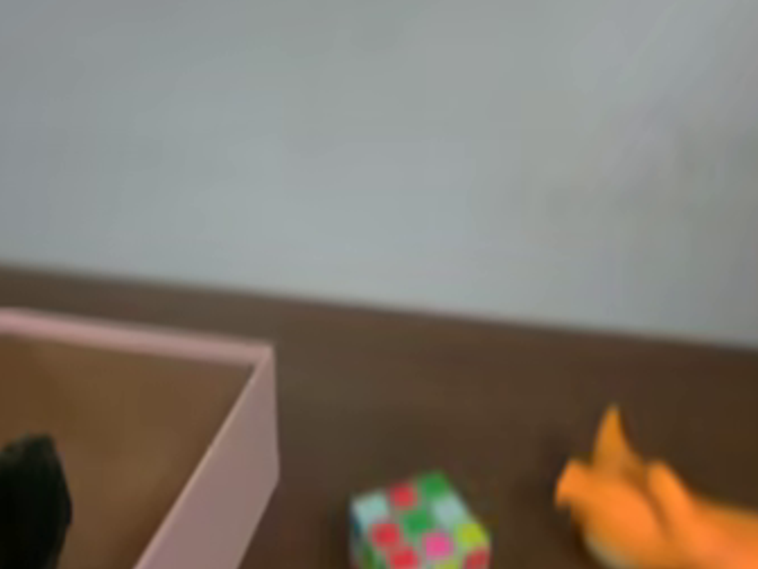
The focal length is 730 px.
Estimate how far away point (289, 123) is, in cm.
65.7
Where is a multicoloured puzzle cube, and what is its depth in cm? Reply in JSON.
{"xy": [418, 536], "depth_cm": 37.2}
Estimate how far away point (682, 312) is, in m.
0.68
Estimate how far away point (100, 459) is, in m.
0.48
